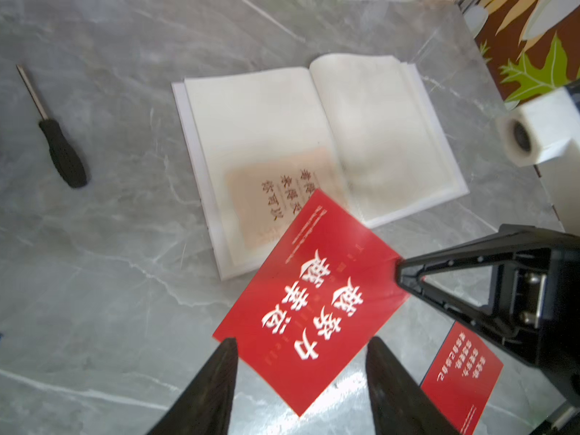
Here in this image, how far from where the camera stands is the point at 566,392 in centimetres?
10.9

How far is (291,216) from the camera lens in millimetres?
306

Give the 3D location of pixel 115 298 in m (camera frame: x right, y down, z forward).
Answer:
(-0.174, 0.076, 0.253)

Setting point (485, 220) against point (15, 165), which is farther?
point (485, 220)

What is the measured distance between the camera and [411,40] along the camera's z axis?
45.2cm

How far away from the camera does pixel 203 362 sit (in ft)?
0.846

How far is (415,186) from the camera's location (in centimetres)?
37.5

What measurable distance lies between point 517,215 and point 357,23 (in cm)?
43.3

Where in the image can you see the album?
(376, 124)

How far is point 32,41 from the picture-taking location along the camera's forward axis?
0.291 m

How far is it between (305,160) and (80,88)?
0.896ft

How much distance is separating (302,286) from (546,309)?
0.137 meters

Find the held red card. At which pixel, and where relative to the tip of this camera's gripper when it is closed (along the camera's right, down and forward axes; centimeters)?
(312, 301), offset (1.2, 0.9, 8.5)

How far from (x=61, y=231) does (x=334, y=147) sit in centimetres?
32.5

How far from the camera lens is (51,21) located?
0.986 feet

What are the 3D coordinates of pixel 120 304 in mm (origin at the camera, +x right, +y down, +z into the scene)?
(-169, 81, 253)

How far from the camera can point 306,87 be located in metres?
0.367

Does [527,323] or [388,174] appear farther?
[388,174]

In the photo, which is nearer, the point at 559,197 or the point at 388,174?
the point at 559,197
